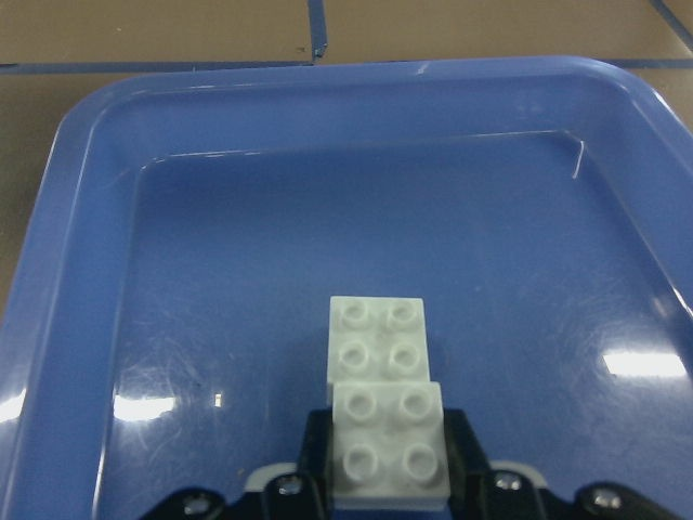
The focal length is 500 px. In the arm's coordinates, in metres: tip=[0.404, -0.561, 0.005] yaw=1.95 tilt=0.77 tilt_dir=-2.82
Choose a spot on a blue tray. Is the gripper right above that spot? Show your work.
Blue tray: pixel (270, 217)
Going straight down, the gripper lands at: (386, 444)
Gap right in the image ≈ -0.046 m
Gap up in the image ≈ 0.098 m
Image right, in the arm's axes = (cos(yaw), sin(yaw)) = (cos(1.95), sin(1.95)) = (-0.370, 0.929)
Image up, in the arm's axes = (-sin(yaw), cos(yaw)) = (-0.929, -0.370)
Move = gap right × image right + gap up × image up = -0.046 × (-0.370, 0.929) + 0.098 × (-0.929, -0.370) = (-0.074, -0.079) m
New position = tip + move = (0.404, -0.561) + (-0.074, -0.079) = (0.330, -0.640) m
Distance to move = √((-0.074)² + (-0.079)²) = 0.108 m
Lined up (within 0.02 m)? 0.108 ≥ 0.02, so no
